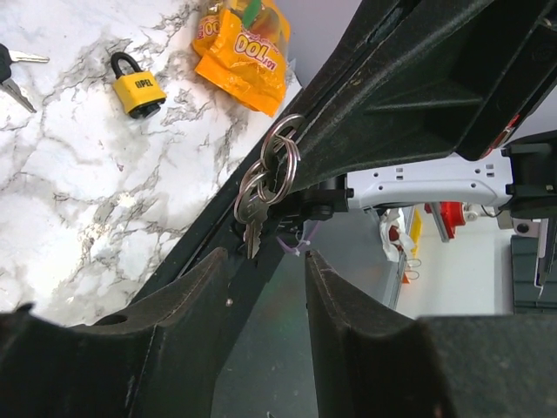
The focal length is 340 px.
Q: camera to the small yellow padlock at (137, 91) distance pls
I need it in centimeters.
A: 36.3 centimeters.
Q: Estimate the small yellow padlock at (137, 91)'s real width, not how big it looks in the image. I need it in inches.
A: 1.7 inches.
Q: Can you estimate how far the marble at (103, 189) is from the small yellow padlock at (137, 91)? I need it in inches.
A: 4.4 inches.
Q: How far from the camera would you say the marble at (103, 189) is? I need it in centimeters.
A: 35.1 centimeters.
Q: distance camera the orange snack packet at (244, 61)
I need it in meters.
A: 0.461 meters.
